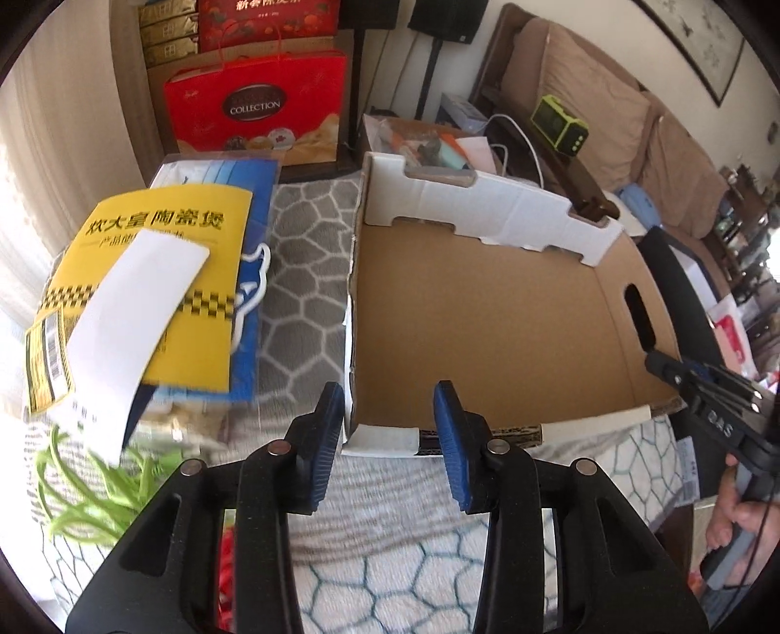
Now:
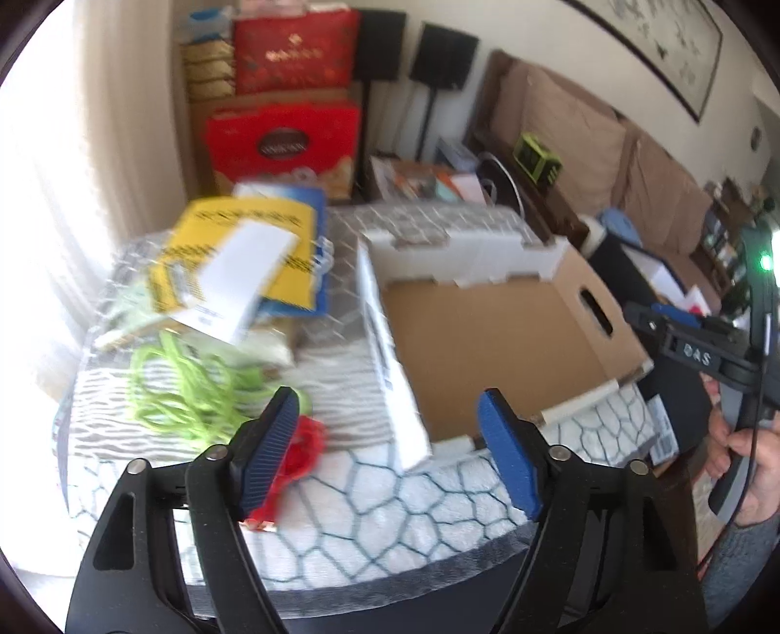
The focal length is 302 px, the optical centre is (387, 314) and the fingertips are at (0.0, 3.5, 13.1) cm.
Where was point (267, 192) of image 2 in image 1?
[194, 174]
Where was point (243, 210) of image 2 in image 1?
[148, 212]
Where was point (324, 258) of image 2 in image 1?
[256, 284]
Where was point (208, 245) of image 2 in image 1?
[88, 284]
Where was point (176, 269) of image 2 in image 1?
[51, 332]
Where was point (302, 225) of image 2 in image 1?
[228, 227]
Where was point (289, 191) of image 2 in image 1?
[227, 167]
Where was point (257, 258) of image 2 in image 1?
[149, 303]
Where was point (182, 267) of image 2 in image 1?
[57, 327]
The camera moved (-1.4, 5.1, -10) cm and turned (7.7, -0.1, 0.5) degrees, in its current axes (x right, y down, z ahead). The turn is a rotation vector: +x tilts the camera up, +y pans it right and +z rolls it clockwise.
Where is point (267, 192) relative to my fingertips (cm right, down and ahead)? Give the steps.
In image 1: (194, 174)
Lens distortion: too large to triangulate
Estimated depth ≈ 27.7 cm
Right of the camera ≈ -12.4 cm
Down from the camera ≈ -12.6 cm
From the fingertips = (right, down, depth) - fingertips = (-12.4, -12.6, 27.7) - (0.0, 3.5, 13.1) = (-12.4, -16.1, 14.6) cm
Between the fingers? no
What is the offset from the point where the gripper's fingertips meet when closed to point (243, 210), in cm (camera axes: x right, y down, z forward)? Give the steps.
In image 1: (148, 212)
Lens distortion: too large to triangulate
Estimated depth ≈ 23.3 cm
Right of the camera ≈ -12.7 cm
Down from the camera ≈ -9.2 cm
From the fingertips = (right, down, depth) - fingertips = (-12.7, -9.2, 23.3) - (0.0, 3.5, 13.1) = (-12.7, -12.7, 10.2) cm
Between the fingers? no
